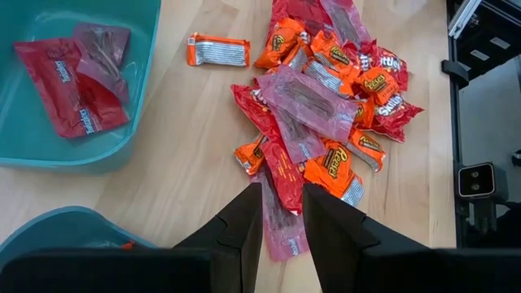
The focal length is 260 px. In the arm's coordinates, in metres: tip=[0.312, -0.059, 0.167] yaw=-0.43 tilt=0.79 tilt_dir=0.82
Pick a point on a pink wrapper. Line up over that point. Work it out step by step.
Pink wrapper: at (294, 93)
Going straight down, the gripper lands at: (219, 231)
Gap right in the picture ~ 0.073 m
Gap up in the picture ~ 0.156 m
Picture right, in the arm's axes = (cos(yaw), sin(yaw)) = (cos(-0.43), sin(-0.43)) = (0.909, -0.417)
Picture up, in the arm's axes = (-sin(yaw), cos(yaw)) = (0.417, 0.909)
Move = gap right * picture right + gap up * picture up = 0.073 * (0.909, -0.417) + 0.156 * (0.417, 0.909) = (0.131, 0.111) m
Goal = tip + move = (0.312, -0.059) + (0.131, 0.111) = (0.443, 0.052) m
Distance to move = sqrt(0.131**2 + 0.111**2) = 0.172 m
Lined up already (within 0.02 m)? 0.172 >= 0.02, so no
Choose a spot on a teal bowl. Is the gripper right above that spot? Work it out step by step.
Teal bowl: at (35, 19)
Going straight down, the gripper lands at: (219, 231)
Gap right in the picture ~ -0.205 m
Gap up in the picture ~ 0.201 m
Picture right, in the arm's axes = (cos(yaw), sin(yaw)) = (cos(-0.43), sin(-0.43)) = (0.909, -0.417)
Picture up, in the arm's axes = (-sin(yaw), cos(yaw)) = (0.417, 0.909)
Move = gap right * picture right + gap up * picture up = -0.205 * (0.909, -0.417) + 0.201 * (0.417, 0.909) = (-0.103, 0.268) m
Goal = tip + move = (0.312, -0.059) + (-0.103, 0.268) = (0.209, 0.209) m
Distance to move = sqrt((-0.103)**2 + 0.268**2) = 0.287 m
Lined up (within 0.02 m)? 0.287 >= 0.02, so no
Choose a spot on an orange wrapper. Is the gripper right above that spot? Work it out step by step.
Orange wrapper: at (288, 31)
Going straight down, the gripper lands at: (219, 231)
Gap right in the picture ~ 0.065 m
Gap up in the picture ~ 0.242 m
Picture right, in the arm's axes = (cos(yaw), sin(yaw)) = (cos(-0.43), sin(-0.43)) = (0.909, -0.417)
Picture up, in the arm's axes = (-sin(yaw), cos(yaw)) = (0.417, 0.909)
Move = gap right * picture right + gap up * picture up = 0.065 * (0.909, -0.417) + 0.242 * (0.417, 0.909) = (0.160, 0.193) m
Goal = tip + move = (0.312, -0.059) + (0.160, 0.193) = (0.472, 0.134) m
Distance to move = sqrt(0.160**2 + 0.193**2) = 0.251 m
Lined up (within 0.02 m)? 0.251 >= 0.02, so no
